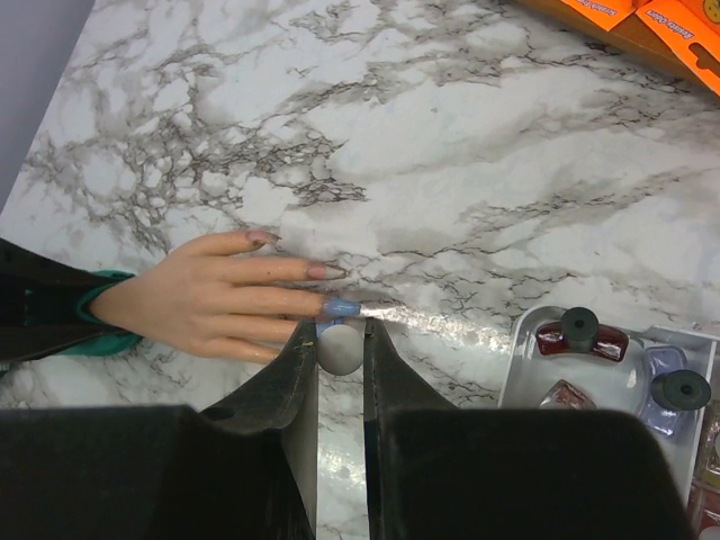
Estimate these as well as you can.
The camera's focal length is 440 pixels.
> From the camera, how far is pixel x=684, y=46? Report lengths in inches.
9.1 in
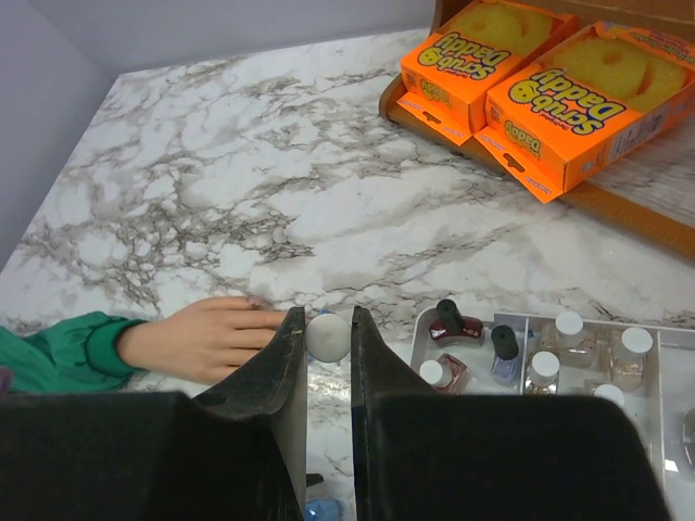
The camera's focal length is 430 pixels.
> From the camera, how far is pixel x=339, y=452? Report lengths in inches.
13.8 in
